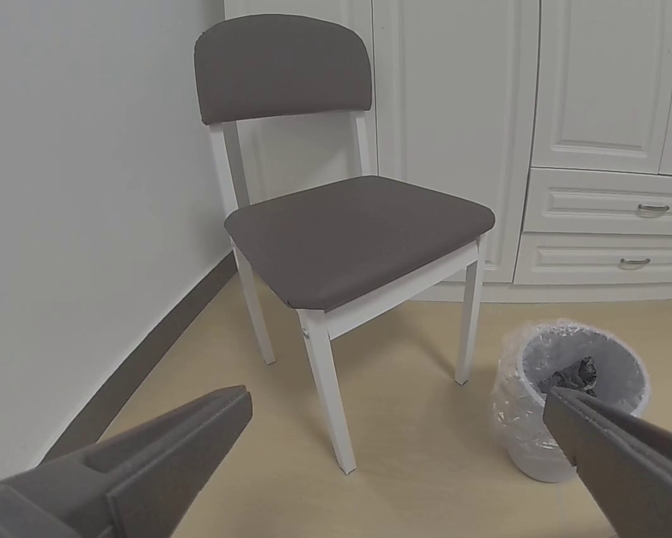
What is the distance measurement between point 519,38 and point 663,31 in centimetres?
40.9

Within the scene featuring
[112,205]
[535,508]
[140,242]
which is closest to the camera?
[535,508]

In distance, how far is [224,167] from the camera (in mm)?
615

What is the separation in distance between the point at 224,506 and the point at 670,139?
1.357 meters

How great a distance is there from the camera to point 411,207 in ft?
1.828

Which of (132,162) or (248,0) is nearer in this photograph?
(248,0)

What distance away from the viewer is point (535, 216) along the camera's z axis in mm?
771

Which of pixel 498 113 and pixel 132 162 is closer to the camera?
pixel 498 113

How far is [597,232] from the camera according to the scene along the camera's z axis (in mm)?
737

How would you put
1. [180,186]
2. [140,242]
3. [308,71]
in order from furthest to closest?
1. [180,186]
2. [140,242]
3. [308,71]

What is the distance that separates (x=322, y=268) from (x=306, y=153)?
54.5 centimetres

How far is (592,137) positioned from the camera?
2.052 feet

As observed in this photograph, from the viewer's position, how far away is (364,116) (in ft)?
2.410

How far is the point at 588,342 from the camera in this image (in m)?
0.492

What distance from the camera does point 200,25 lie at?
0.904m

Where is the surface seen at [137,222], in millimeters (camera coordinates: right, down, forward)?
(-542, -113, 832)

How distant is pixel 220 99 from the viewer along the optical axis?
0.538 meters

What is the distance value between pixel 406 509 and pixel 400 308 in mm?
597

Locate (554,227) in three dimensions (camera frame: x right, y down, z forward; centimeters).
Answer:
(59.8, -10.5, 77.0)

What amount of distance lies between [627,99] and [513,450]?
0.856m

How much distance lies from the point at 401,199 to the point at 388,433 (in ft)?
1.592

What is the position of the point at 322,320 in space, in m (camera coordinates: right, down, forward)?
(-0.018, 0.063, 0.404)
